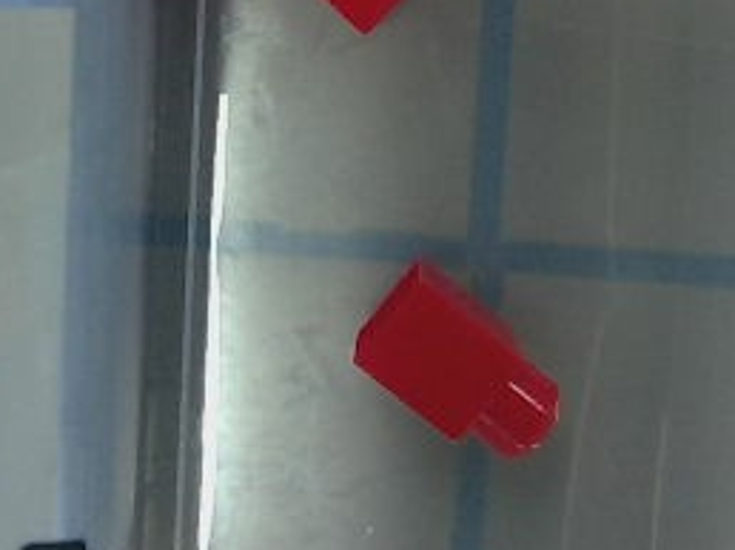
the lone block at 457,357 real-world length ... 6 centimetres
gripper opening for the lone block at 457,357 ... 3 centimetres
